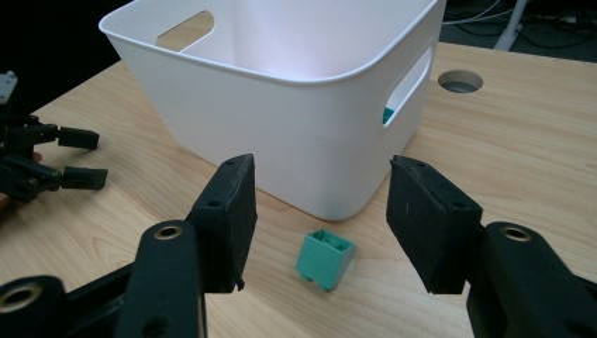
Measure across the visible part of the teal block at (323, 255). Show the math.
Actual size: about 3.9 cm
Edges: (312, 279), (334, 235)
Size in pixels = sqrt((334 - 312)^2 + (279 - 235)^2) = 49 px
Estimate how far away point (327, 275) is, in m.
0.216
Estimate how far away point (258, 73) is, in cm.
16.2
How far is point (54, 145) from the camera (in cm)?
41.1
